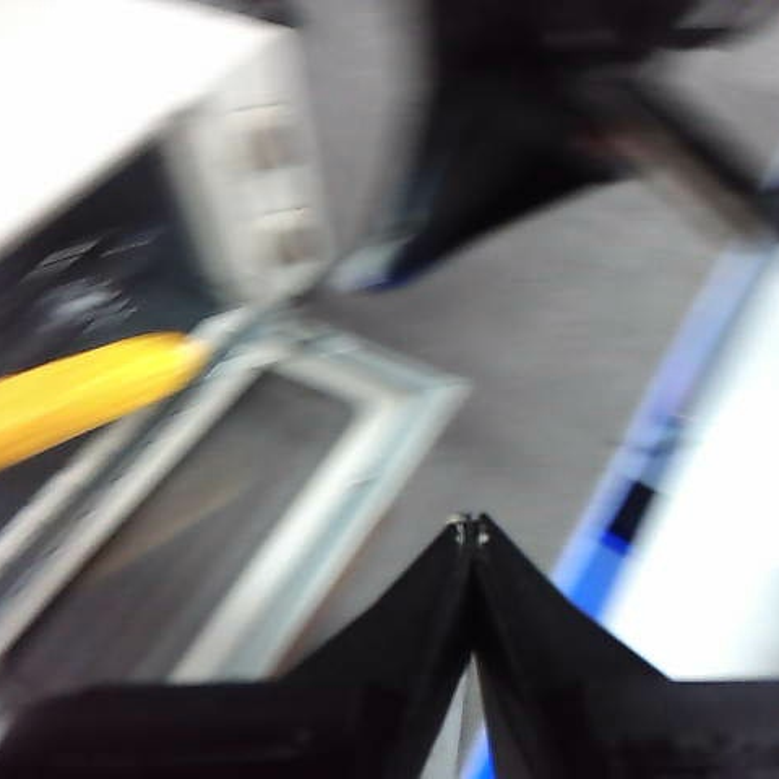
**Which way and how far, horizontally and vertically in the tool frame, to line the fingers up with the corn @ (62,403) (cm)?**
left 21.6 cm and down 7.2 cm

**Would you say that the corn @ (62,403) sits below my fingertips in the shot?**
no

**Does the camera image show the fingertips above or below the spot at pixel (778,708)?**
above

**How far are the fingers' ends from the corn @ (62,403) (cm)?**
34.3 cm

